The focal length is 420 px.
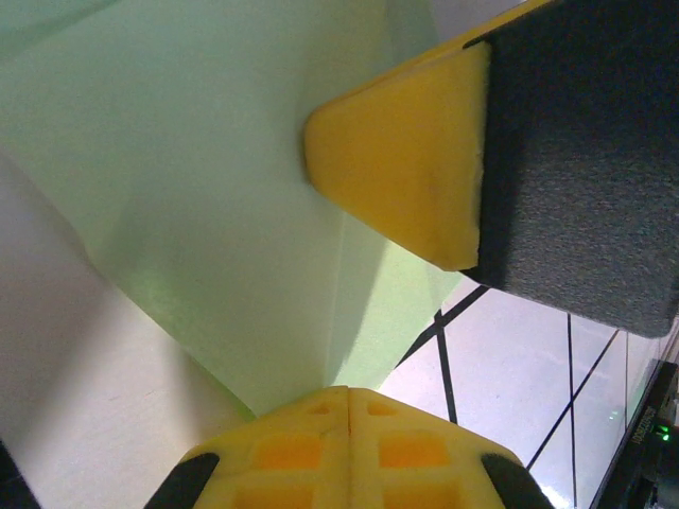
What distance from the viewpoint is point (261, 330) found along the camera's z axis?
8.4cm

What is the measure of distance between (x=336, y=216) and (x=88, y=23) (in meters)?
0.06

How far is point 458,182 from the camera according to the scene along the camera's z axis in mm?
60

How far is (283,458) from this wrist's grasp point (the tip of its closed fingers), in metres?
0.02

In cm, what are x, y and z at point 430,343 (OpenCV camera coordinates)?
(2.7, 2.6, 12.5)

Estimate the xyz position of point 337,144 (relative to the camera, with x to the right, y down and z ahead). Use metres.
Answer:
(0.000, -0.021, 0.077)

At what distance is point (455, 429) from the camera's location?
7.2 cm

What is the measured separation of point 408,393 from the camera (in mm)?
120

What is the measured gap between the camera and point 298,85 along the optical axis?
84 mm

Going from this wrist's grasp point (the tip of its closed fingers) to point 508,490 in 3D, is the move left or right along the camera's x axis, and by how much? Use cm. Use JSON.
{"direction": "right", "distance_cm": 2.2}

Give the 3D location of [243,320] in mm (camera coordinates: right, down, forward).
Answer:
(-18, 12, 81)

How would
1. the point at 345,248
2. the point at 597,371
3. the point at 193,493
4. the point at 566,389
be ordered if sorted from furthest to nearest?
1. the point at 597,371
2. the point at 566,389
3. the point at 345,248
4. the point at 193,493

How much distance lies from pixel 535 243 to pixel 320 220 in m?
0.04

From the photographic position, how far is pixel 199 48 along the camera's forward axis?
7.0 centimetres

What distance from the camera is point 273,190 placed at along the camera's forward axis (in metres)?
0.08

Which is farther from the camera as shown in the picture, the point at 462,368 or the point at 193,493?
the point at 462,368

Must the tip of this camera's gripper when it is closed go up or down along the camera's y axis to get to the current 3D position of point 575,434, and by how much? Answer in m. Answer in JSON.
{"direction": "down", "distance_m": 0.064}

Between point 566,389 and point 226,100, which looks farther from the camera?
point 566,389

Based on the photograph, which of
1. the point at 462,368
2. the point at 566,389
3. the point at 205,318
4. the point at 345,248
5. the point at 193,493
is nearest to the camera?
the point at 193,493

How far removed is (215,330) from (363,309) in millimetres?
39

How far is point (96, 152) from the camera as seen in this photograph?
0.06m

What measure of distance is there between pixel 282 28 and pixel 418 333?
3.30 inches

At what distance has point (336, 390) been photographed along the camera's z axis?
0.288ft

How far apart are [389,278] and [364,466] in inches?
2.14

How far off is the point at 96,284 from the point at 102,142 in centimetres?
2.1

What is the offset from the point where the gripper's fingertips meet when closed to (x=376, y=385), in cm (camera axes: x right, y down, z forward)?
(0.9, -0.1, 1.6)

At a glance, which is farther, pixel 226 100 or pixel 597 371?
pixel 597 371
